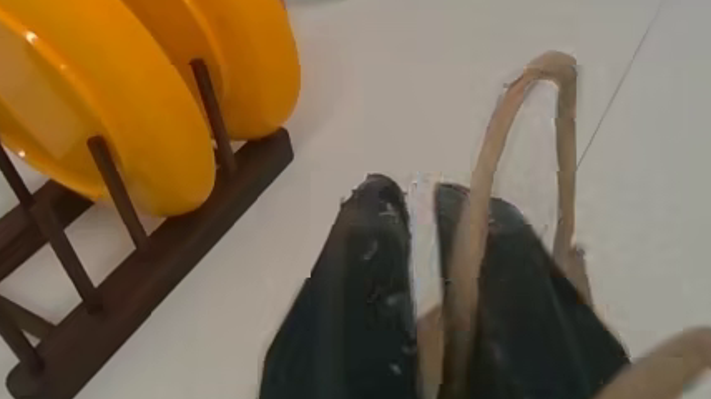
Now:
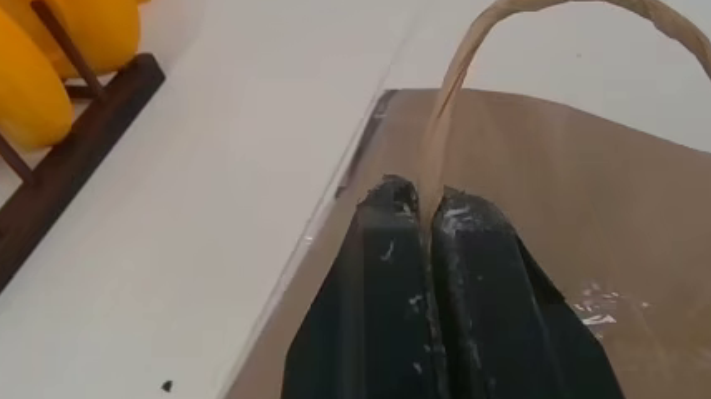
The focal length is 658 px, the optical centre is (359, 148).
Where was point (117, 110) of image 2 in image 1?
[244, 185]
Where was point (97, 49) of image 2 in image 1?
[243, 117]
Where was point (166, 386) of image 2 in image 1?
out of view
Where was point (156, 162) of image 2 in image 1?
[281, 254]
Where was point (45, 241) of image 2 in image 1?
[146, 322]
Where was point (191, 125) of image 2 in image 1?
[322, 218]
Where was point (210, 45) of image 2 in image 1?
[347, 127]
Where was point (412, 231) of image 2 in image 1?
on the gripper
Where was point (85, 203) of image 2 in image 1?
[195, 285]
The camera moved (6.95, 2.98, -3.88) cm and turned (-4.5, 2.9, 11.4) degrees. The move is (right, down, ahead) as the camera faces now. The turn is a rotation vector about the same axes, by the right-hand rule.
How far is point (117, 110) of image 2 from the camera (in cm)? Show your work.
In image 1: (244, 185)
Lens distortion: small
With the camera's turn undone = (244, 185) rotated by (4.5, -2.9, -11.4) degrees = (214, 159)
Shift in x = 214 - 117 = 97 px
Pixels from centre = 214 - 359 = -145 px
Depth = (focal length * move right - pixels from centre * move ahead) / shift = (658 * 6.95 - (-145) * (-3.88)) / 97 = (4573.1 - 562.6) / 97 = 4010.5 / 97 = 41.3 cm
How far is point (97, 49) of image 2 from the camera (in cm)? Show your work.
In image 1: (243, 117)
Lens distortion: small
With the camera's turn undone = (243, 117) rotated by (4.5, -2.9, -11.4) degrees = (199, 92)
Shift in x = 199 - 97 = 102 px
Pixels from centre = 199 - 359 = -160 px
Depth = (focal length * move right - pixels from centre * move ahead) / shift = (658 * 6.95 - (-160) * (-3.88)) / 102 = (4573.1 - 620.8) / 102 = 3952.3 / 102 = 38.7 cm
